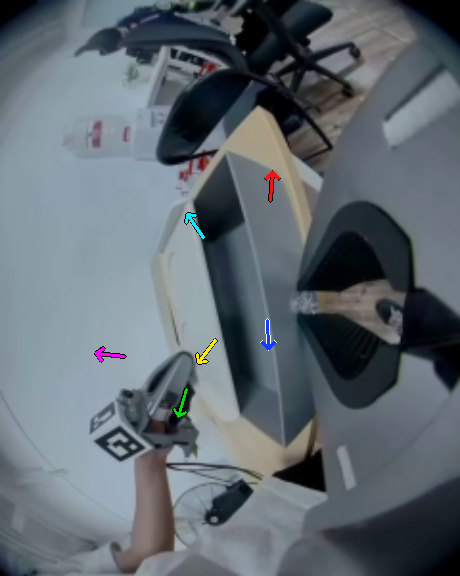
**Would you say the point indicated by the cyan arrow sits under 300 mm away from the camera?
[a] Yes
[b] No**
a

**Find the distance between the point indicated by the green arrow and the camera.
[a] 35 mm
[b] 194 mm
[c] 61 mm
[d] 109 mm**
b

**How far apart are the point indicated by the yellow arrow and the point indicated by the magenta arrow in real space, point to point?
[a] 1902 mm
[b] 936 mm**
b

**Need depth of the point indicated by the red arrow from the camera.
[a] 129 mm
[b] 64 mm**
a

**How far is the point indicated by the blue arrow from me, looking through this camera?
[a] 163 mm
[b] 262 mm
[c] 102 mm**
a

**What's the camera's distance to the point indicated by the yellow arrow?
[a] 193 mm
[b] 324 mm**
a

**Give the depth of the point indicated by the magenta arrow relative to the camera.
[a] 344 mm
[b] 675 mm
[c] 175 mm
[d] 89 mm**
b

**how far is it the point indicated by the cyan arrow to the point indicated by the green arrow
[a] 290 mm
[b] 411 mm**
a

